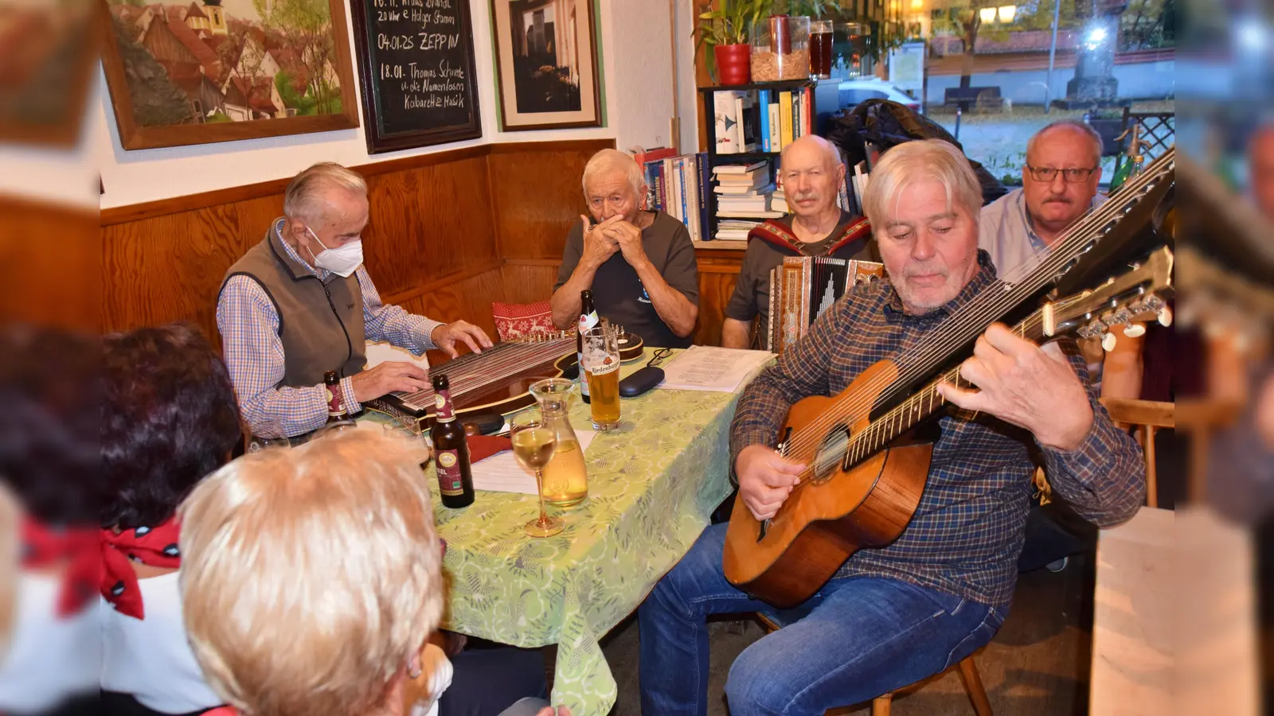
How far away from the viewer does the glass carafe near column 567, row 445 sit? Answer in a sentence.
Answer:
The distance from the camera to the glass carafe near column 567, row 445 comes out to 5.5 ft.
How far is the man wearing eyeglasses near column 1044, row 195 from me, looking through this camera? Answer in a sentence.
Answer:
As far as I can tell, the man wearing eyeglasses near column 1044, row 195 is 8.9 ft from the camera.
Estimate the camera's range to the spot at column 920, row 121. Answer in a sentence.
Answer:
Measured from the camera, the spot at column 920, row 121 is 11.7 ft away.
How far away does the acoustic guitar near column 906, row 398 sit from the point where this was shot? Answer in a sentence.
Answer:
The acoustic guitar near column 906, row 398 is at a depth of 5.4 ft.
Tell me which of the beer bottle near column 450, row 450 and the spot at column 881, row 70 is more distant from the lens. Answer in a sentence.
Answer:
Out of the beer bottle near column 450, row 450 and the spot at column 881, row 70, the one further from the camera is the spot at column 881, row 70.
What's the distance from my viewpoint to the wine glass near column 535, row 460? Answer in a sentence.
Answer:
The distance from the camera to the wine glass near column 535, row 460 comes out to 5.2 ft.
Okay, the paper on table near column 513, row 470 versus the spot at column 250, row 601: which one's closer to the camera? Answer in a sentence.
Answer:
Between the spot at column 250, row 601 and the paper on table near column 513, row 470, the nearer to the camera turns out to be the spot at column 250, row 601.
Is the spot at column 142, row 170 out past 4 ft from the camera?
Answer:
Yes
